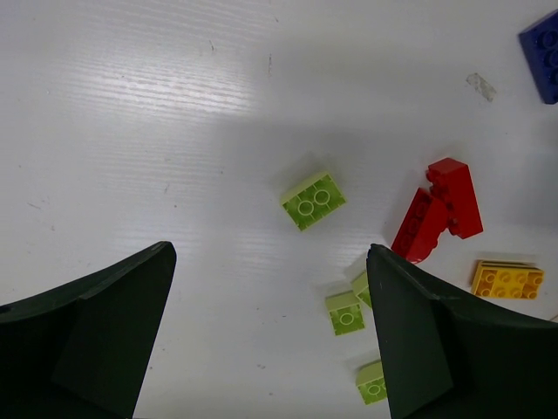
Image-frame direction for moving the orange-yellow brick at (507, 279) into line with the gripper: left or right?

left

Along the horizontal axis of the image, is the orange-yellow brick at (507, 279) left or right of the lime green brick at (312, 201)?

right

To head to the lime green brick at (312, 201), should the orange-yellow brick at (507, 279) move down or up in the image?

up

